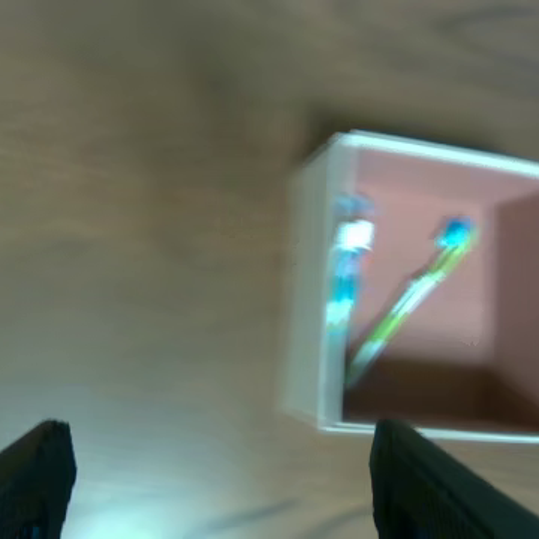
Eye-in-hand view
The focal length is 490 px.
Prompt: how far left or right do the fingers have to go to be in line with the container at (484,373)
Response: 237 millimetres to the right

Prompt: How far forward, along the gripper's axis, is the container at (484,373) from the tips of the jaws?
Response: ~267 millimetres

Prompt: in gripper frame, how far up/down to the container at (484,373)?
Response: 192 millimetres down

